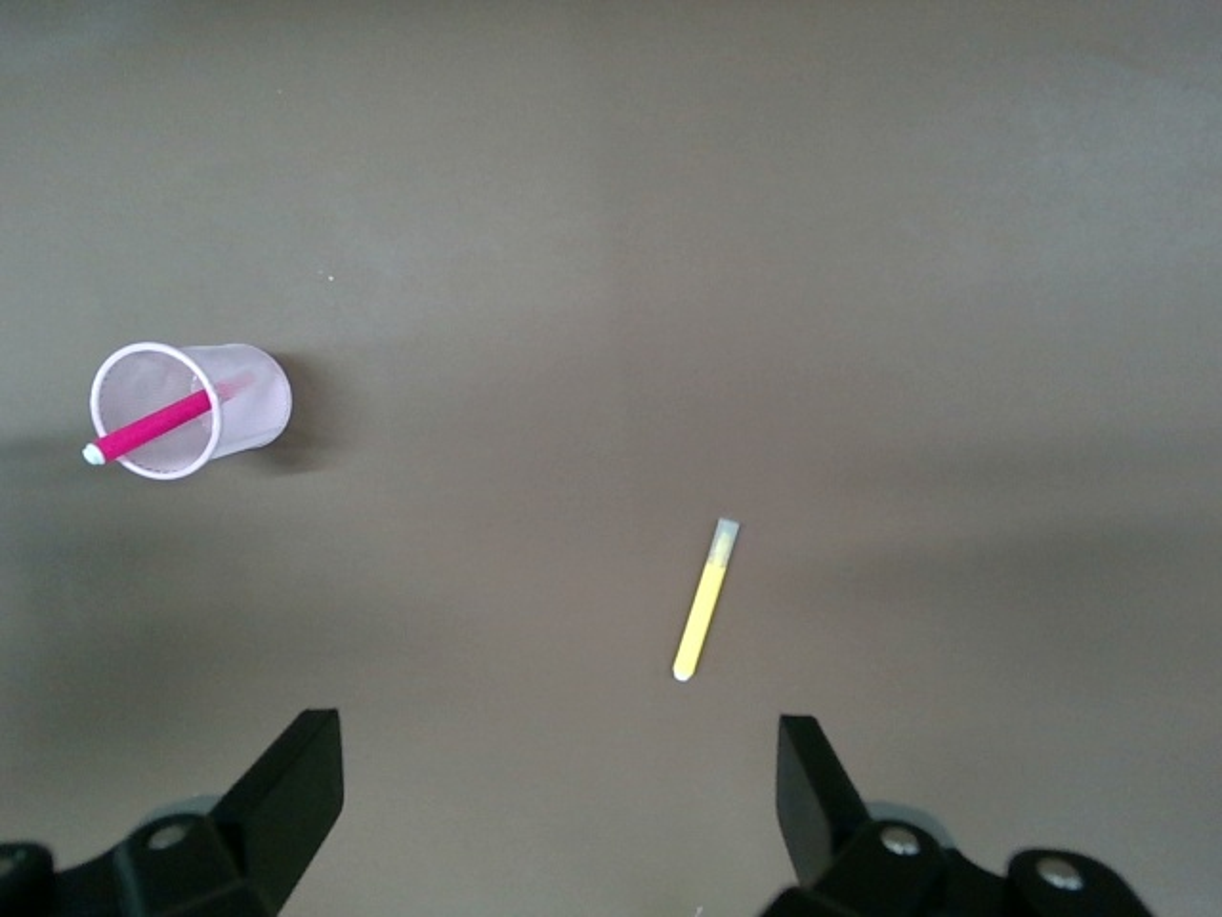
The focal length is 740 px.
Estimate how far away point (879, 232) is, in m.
0.51
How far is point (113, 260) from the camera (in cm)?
56.9
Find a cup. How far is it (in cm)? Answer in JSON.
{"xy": [251, 398], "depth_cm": 51.9}
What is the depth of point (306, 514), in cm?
59.3
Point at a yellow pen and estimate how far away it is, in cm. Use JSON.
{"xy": [703, 602], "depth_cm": 57.1}
